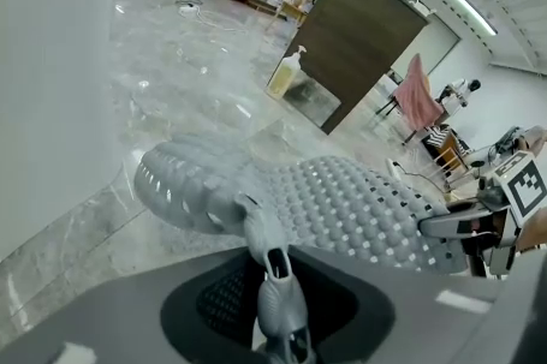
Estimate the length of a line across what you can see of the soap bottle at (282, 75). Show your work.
True size: about 30.3 cm
Edges: (270, 95), (303, 46)
Size in pixels = sqrt((303 - 270)^2 + (95 - 46)^2) = 59 px
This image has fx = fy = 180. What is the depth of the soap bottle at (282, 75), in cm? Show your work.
Distance = focal length * true size / size in pixels = 180 * 30.3 / 59 = 92.4 cm
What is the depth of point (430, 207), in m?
0.228
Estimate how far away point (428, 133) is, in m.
2.916
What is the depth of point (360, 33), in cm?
67.9
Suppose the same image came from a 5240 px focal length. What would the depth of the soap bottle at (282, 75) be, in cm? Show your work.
Distance = focal length * true size / size in pixels = 5240 * 30.3 / 59 = 2691.1 cm
